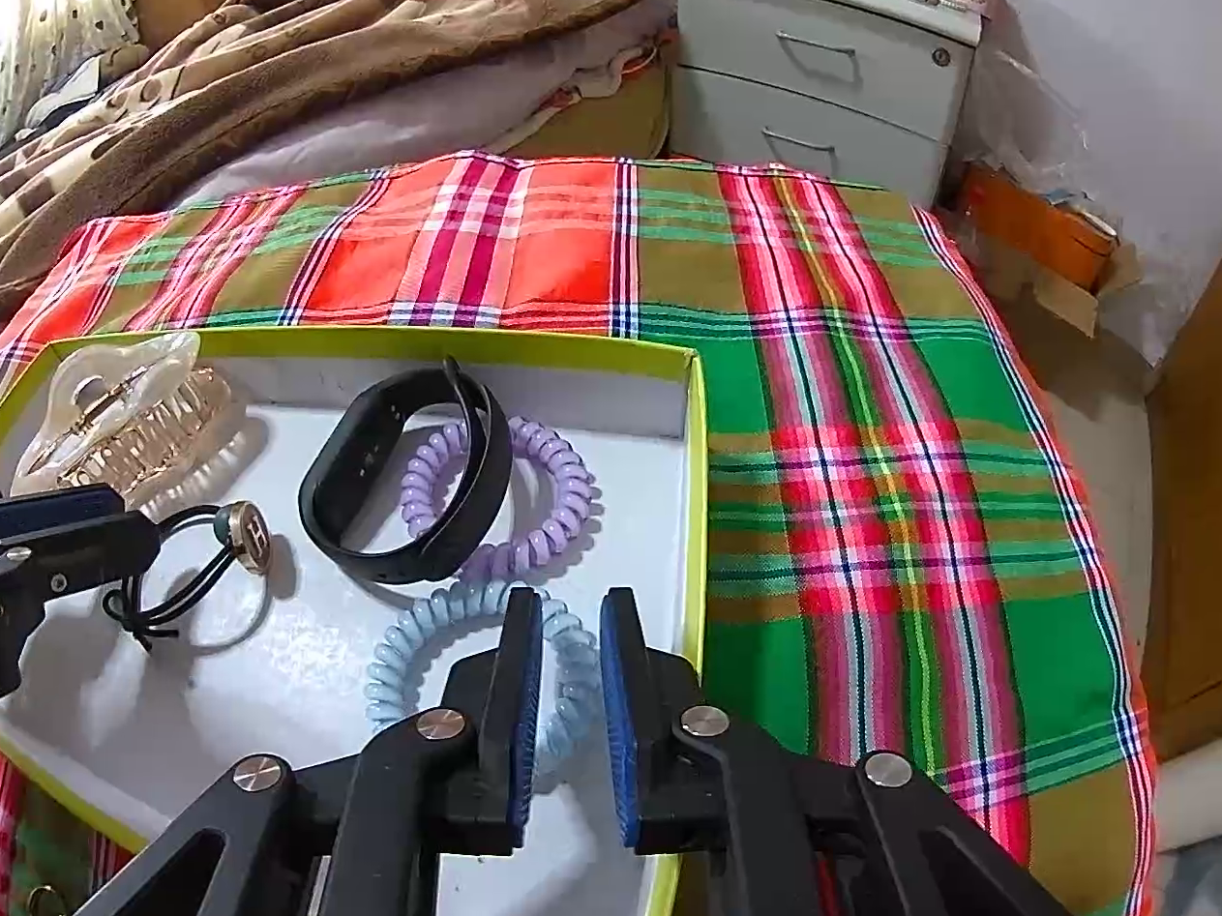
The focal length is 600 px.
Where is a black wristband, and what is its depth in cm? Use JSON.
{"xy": [336, 487], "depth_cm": 15.5}
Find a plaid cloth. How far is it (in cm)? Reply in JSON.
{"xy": [910, 588], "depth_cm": 14.3}
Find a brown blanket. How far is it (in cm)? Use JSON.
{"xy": [266, 34], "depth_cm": 74.9}
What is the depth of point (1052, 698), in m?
0.12
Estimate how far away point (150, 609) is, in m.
0.14
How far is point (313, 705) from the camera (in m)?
0.13
